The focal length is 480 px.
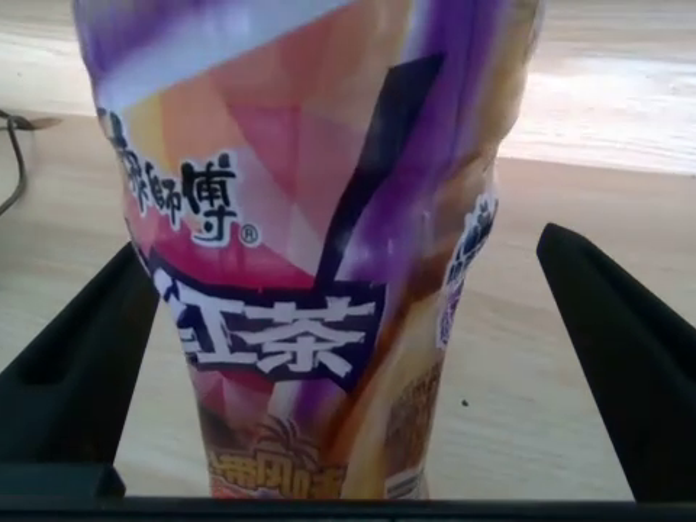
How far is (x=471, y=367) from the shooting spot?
0.724 feet

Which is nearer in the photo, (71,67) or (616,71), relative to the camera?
(616,71)

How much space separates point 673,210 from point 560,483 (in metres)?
0.256

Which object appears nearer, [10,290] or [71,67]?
[10,290]

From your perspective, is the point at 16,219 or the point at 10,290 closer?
the point at 10,290

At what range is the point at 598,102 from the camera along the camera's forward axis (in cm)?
38.9

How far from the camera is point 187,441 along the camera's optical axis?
7.21 inches

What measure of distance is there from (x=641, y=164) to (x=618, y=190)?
0.177 ft

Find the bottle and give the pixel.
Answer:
[295, 218]

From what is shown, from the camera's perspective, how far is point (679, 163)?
0.395m

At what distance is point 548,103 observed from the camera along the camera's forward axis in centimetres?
39.9

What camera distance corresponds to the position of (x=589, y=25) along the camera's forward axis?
1.194ft

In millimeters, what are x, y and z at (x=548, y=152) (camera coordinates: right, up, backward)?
(171, 93, -416)

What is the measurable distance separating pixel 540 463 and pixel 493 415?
2.4 centimetres

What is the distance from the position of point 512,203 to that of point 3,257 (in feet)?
1.126

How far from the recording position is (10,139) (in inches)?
18.09

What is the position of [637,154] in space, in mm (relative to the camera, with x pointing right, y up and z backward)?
(236, 87, -400)

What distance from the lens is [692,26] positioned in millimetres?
350
